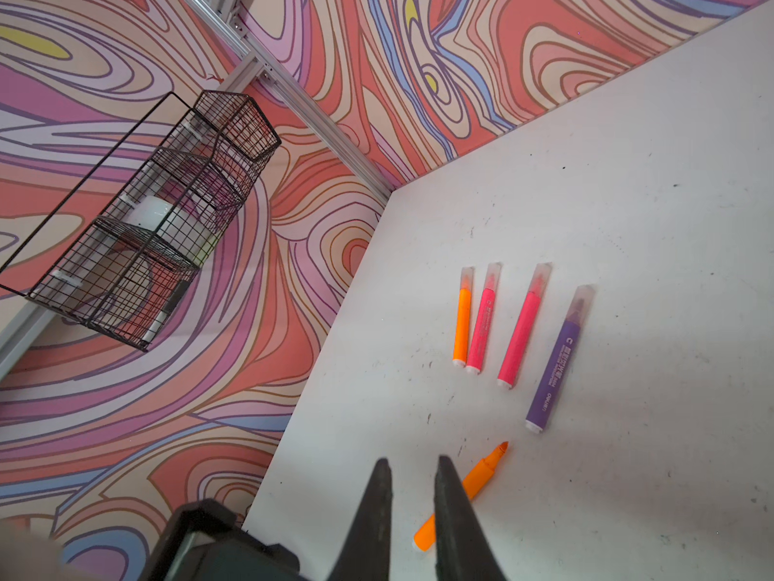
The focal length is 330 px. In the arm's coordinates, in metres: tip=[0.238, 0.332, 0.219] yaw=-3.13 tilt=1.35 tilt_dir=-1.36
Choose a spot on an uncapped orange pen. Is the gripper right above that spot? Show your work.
Uncapped orange pen: pixel (486, 470)
Spot straight below the gripper: (633, 579)
Error right in the picture ≈ -0.084 m
Error up in the picture ≈ 0.074 m
Picture right, in the arm's axes = (cos(yaw), sin(yaw)) = (cos(-3.13), sin(-3.13)) = (-1.000, -0.012)
Picture up, in the arm's axes = (-sin(yaw), cos(yaw)) = (0.012, -1.000)
Move = error right × picture right + error up × picture up = -0.084 × (-1.000, -0.012) + 0.074 × (0.012, -1.000) = (0.085, -0.073) m
Goal = tip + move = (0.238, 0.332) + (0.085, -0.073) = (0.323, 0.259) m
Length of the move = √(0.085² + (-0.073)²) = 0.112 m
Lined up (within 0.02 m)? 0.112 ≥ 0.02, so no
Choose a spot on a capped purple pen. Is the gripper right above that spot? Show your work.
Capped purple pen: pixel (554, 371)
Spot straight below the gripper: (633, 579)
Error right in the picture ≈ -0.001 m
Error up in the picture ≈ 0.135 m
Picture right, in the arm's axes = (cos(yaw), sin(yaw)) = (cos(-3.13), sin(-3.13)) = (-1.000, -0.012)
Picture up, in the arm's axes = (-sin(yaw), cos(yaw)) = (0.012, -1.000)
Move = error right × picture right + error up × picture up = -0.001 × (-1.000, -0.012) + 0.135 × (0.012, -1.000) = (0.003, -0.135) m
Goal = tip + move = (0.238, 0.332) + (0.003, -0.135) = (0.241, 0.197) m
Length of the move = √(0.003² + (-0.135)²) = 0.135 m
Lined up (within 0.02 m)? 0.135 ≥ 0.02, so no
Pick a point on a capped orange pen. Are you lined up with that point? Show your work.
Capped orange pen: pixel (462, 328)
Spot straight below the gripper: (633, 579)
Error right in the picture ≈ -0.087 m
Error up in the picture ≈ 0.227 m
Picture right, in the arm's axes = (cos(yaw), sin(yaw)) = (cos(-3.13), sin(-3.13)) = (-1.000, -0.012)
Picture up, in the arm's axes = (-sin(yaw), cos(yaw)) = (0.012, -1.000)
Move = error right × picture right + error up × picture up = -0.087 × (-1.000, -0.012) + 0.227 × (0.012, -1.000) = (0.090, -0.226) m
Goal = tip + move = (0.238, 0.332) + (0.090, -0.226) = (0.328, 0.106) m
Length of the move = √(0.090² + (-0.226)²) = 0.243 m
Lined up (within 0.02 m)? 0.243 ≥ 0.02, so no
